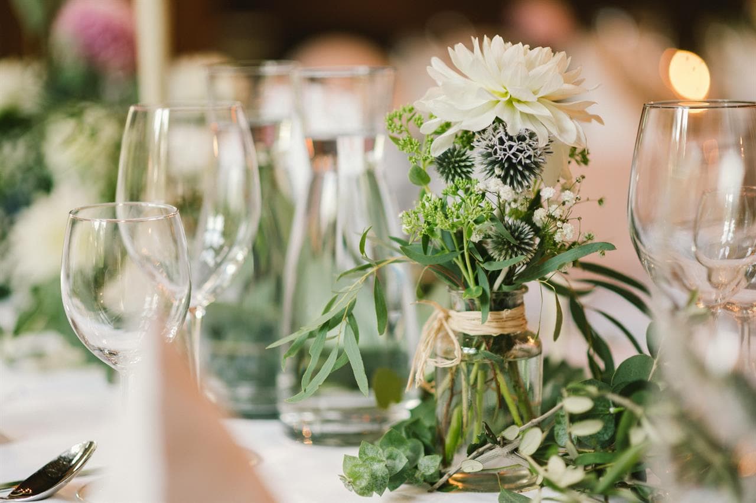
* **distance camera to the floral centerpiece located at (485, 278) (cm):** 71.4
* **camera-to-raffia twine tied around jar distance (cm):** 73.4
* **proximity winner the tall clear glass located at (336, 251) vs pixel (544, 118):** pixel (544, 118)
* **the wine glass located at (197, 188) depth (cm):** 83.7
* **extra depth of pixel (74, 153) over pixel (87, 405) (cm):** 23.2
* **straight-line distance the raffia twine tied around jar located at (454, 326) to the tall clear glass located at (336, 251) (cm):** 15.1
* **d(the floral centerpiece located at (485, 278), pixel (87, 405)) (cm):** 33.2
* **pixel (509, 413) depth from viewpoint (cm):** 72.3
